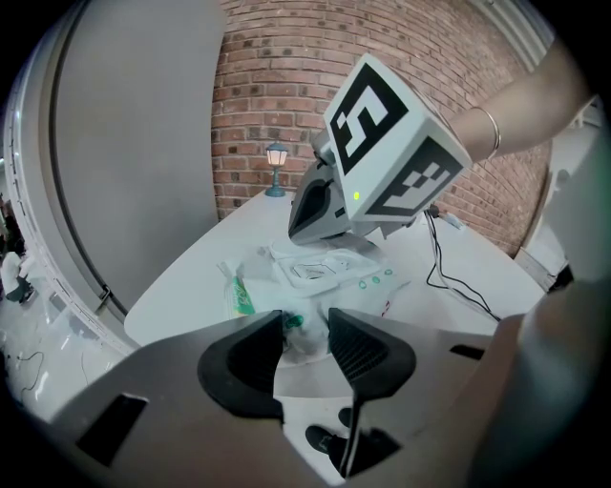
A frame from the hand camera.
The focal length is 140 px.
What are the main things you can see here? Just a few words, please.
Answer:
Small lamp, plastic packaging, marker cube, grippers, cables, white table
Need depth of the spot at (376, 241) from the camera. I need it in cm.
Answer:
around 28.5cm
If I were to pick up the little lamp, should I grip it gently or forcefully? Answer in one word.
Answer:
Gently
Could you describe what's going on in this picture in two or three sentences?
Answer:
A gripper with dark jaws reaches toward a white table holding some clear and white plastic items. A second device, topped with a white cube bearing black-and-white markers, is also over the table, with a person's arm behind it. A brick wall and a plain grey panel stand in the background.
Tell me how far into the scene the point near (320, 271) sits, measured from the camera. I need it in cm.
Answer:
around 13.2cm
